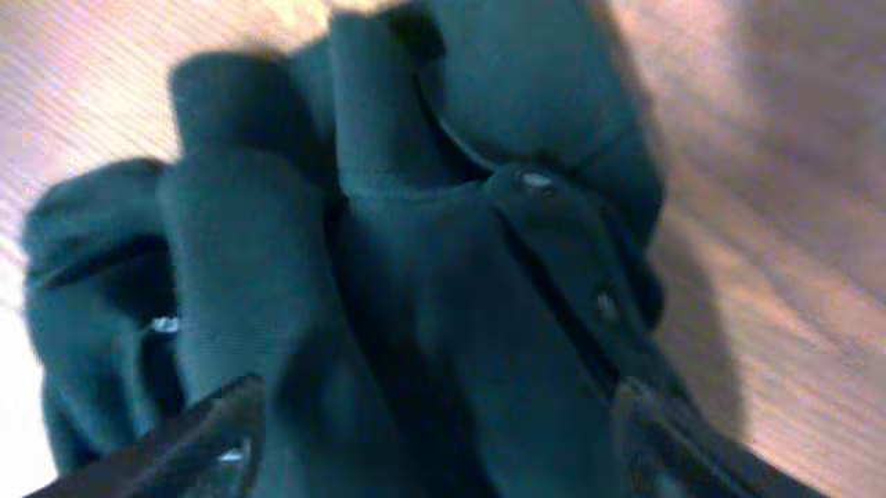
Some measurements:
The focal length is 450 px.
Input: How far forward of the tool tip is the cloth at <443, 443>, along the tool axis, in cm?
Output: 0.8 centimeters.
